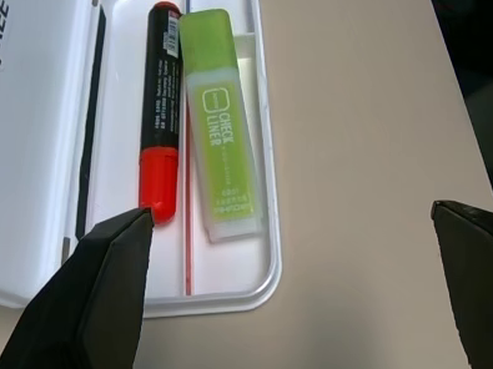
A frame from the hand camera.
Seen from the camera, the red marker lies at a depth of 22 centimetres.
